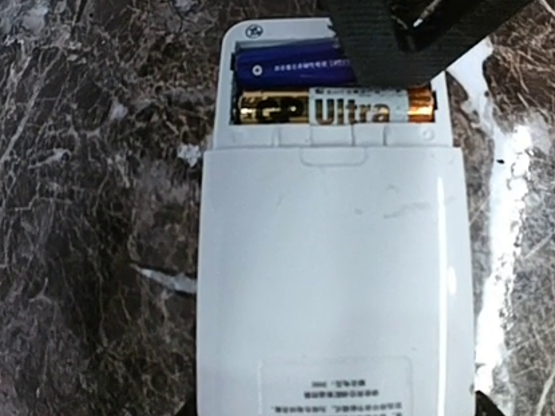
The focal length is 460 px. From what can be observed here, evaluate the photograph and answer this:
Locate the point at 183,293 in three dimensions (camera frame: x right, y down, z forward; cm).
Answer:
(-2.2, 2.0, 10.7)

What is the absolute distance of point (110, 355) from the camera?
0.11 meters

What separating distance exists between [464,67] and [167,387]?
0.11 metres

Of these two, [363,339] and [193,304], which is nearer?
[363,339]

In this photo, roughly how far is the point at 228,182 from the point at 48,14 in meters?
0.09

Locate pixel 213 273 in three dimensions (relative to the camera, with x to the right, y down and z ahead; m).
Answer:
(-0.013, 0.013, 0.089)

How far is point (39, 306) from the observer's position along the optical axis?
0.11 metres

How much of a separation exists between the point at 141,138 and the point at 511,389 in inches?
4.39

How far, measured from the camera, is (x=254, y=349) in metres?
0.08

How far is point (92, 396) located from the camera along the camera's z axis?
10.5 cm

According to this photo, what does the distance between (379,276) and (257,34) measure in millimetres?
62

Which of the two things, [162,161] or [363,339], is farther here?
[162,161]

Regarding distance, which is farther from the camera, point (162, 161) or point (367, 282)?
point (162, 161)

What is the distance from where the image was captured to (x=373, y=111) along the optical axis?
3.71 inches

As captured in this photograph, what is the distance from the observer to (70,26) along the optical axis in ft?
0.41

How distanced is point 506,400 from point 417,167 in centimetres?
6.1

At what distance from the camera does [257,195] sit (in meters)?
0.09

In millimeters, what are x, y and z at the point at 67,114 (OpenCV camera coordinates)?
(-60, -25, 119)

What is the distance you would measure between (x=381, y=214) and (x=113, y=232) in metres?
0.07

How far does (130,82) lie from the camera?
118 millimetres

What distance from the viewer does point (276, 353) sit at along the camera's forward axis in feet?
0.27
